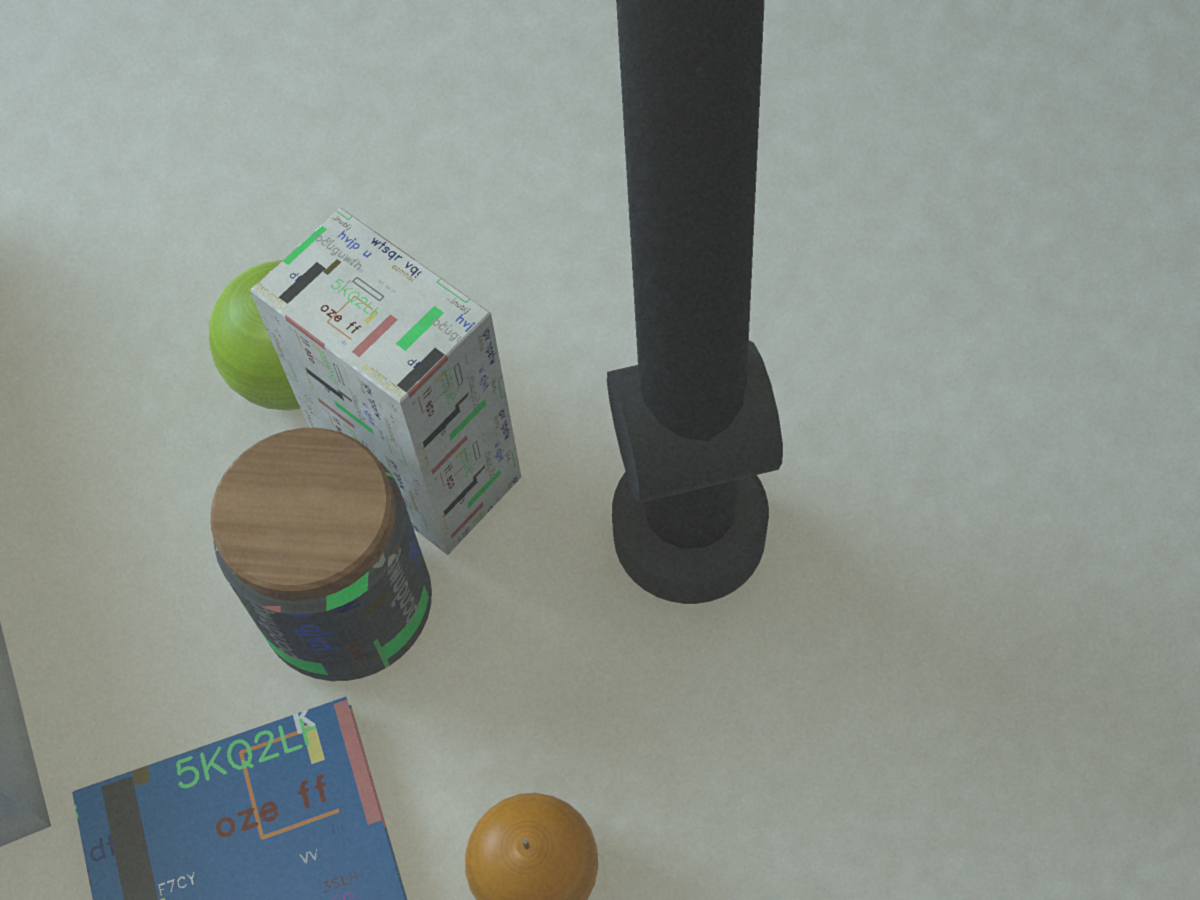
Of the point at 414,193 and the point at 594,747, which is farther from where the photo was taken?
the point at 414,193

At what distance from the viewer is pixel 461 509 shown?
757 millimetres

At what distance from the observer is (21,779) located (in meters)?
0.702

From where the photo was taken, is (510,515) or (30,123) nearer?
(510,515)

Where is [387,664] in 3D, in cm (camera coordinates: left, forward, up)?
(10.4, 74.2, -10.5)

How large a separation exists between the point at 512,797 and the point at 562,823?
29 millimetres

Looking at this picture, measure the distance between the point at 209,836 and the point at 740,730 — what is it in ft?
0.832

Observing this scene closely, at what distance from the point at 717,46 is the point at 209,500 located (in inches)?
17.46

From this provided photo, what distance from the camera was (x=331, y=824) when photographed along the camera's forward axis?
70.2cm

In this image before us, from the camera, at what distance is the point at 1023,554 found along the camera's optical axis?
2.513ft

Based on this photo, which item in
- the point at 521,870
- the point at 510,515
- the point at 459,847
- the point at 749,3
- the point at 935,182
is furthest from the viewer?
the point at 935,182

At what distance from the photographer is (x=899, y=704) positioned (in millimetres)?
732

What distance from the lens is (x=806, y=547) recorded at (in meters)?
0.772

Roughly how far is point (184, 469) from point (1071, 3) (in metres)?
0.601

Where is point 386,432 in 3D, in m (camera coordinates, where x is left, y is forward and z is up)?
(0.096, 0.685, 0.008)

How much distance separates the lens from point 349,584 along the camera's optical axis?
0.661 meters

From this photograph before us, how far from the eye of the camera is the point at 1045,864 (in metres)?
0.694
